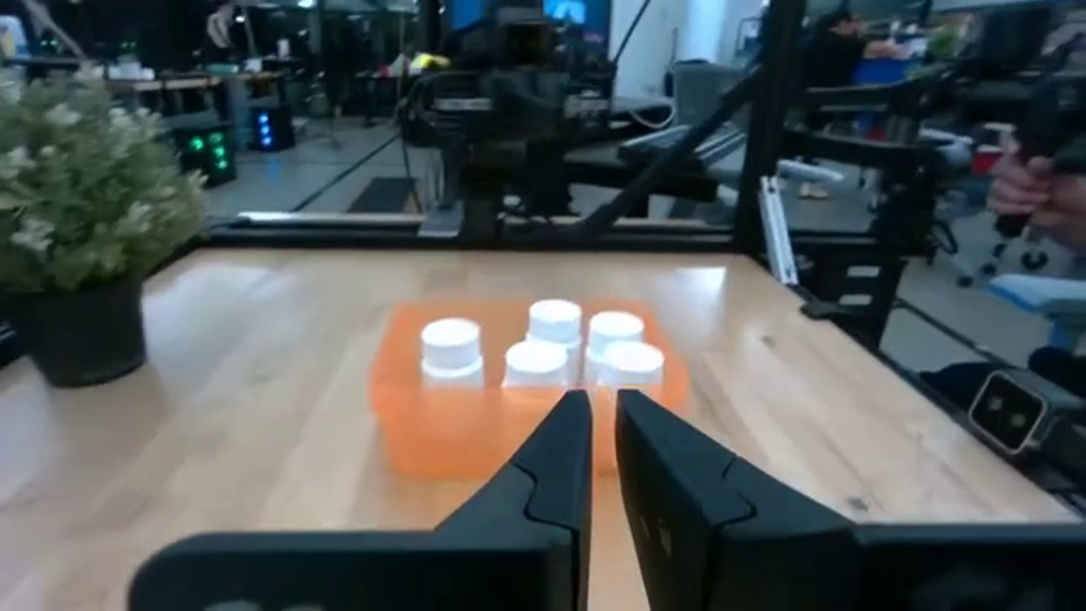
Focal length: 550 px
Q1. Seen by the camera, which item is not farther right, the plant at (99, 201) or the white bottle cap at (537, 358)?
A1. the plant

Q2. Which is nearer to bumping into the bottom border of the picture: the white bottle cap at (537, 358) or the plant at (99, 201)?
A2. the white bottle cap

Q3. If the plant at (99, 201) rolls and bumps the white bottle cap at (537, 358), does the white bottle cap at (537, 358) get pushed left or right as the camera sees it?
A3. right

